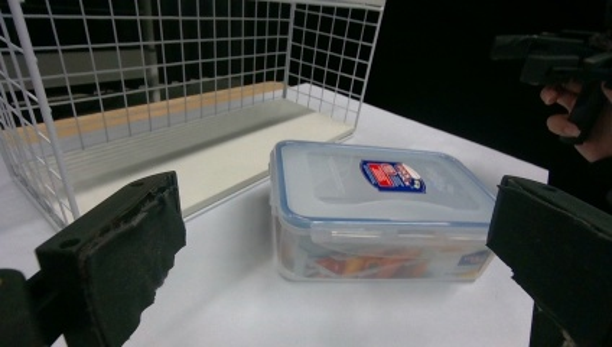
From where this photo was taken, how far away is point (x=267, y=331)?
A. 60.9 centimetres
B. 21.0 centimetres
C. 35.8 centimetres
B. 21.0 centimetres
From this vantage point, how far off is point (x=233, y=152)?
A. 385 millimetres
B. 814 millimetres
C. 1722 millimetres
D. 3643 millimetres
A. 385 millimetres
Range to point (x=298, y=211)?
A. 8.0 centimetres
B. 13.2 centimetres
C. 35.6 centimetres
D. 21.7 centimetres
D. 21.7 centimetres
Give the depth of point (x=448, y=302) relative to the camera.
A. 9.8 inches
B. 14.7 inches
A. 9.8 inches
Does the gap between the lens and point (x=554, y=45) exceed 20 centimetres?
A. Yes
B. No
A. Yes
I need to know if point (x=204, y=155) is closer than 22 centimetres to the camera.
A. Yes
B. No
B. No
